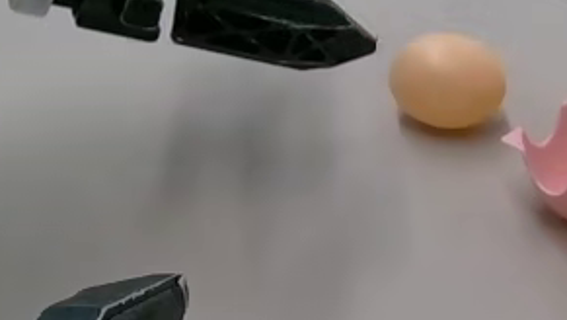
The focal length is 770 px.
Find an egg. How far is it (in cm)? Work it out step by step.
Location: (449, 80)
Endpoints: (388, 82), (505, 82)
Size in the image = 505 - 388 = 117 px
Real size ~ 4.9 cm
Depth = focal length * real size / size in the image = 770 * 4.9 / 117 = 32.2 cm
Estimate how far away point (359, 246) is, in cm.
28.7
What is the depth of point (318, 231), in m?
0.294
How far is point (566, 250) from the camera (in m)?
0.283
